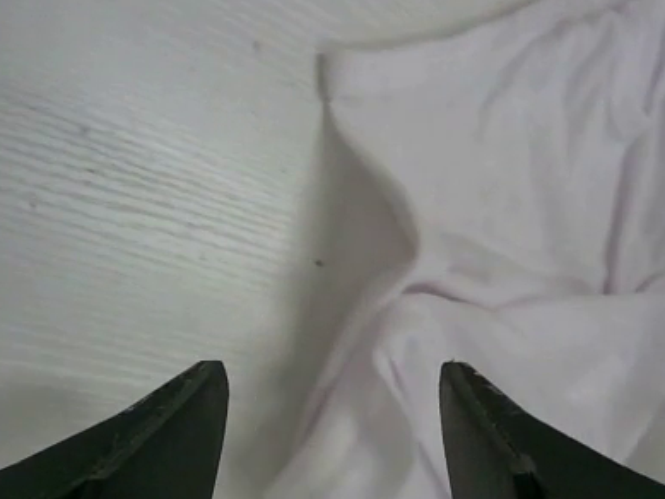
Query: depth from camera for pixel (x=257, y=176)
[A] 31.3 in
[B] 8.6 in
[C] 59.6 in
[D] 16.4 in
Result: B
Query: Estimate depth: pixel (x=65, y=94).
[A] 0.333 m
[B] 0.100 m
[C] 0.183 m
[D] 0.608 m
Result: C
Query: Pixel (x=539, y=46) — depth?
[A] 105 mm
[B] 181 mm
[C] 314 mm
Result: C
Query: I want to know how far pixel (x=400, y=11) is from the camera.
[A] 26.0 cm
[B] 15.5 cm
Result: A
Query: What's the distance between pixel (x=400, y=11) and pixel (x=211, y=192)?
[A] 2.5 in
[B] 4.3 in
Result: B
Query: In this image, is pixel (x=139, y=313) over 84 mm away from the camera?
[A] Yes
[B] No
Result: A
